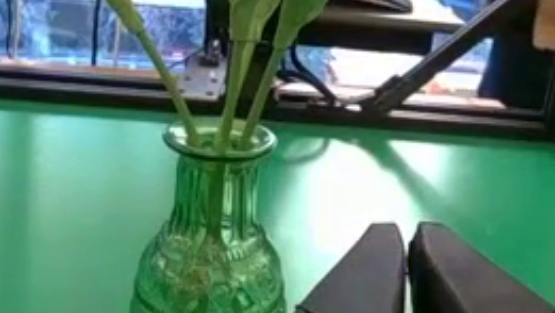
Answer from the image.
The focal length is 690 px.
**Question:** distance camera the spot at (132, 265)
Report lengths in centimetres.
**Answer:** 47.8 cm.

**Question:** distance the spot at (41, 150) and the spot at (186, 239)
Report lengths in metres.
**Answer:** 0.379 m.

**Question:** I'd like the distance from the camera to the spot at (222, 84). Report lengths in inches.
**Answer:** 31.2 in.

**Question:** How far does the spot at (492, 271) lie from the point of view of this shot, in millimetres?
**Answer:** 80 mm.

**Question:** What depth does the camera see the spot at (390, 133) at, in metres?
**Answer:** 0.787 m.

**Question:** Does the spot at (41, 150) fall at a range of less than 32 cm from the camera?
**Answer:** No.

